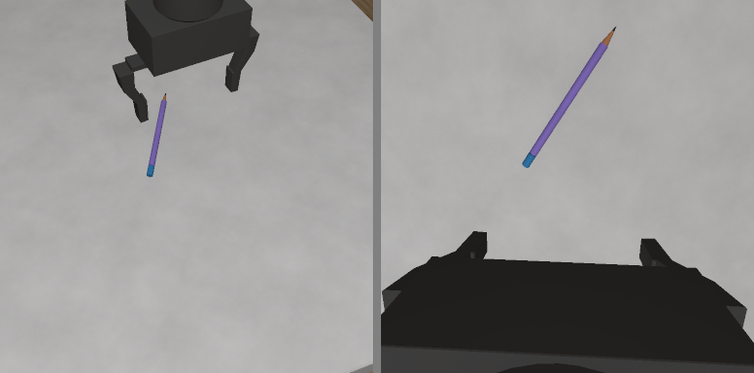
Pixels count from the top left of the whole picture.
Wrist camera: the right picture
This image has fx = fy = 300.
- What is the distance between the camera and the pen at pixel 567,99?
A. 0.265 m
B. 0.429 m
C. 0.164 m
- A.
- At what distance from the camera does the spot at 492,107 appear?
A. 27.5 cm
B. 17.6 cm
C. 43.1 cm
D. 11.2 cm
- A.
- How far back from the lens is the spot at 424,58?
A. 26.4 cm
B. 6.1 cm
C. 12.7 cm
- A.
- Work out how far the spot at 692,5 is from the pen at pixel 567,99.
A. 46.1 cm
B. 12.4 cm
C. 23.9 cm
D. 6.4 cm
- B.
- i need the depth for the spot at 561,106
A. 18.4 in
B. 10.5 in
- B.
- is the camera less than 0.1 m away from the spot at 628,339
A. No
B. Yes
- B.
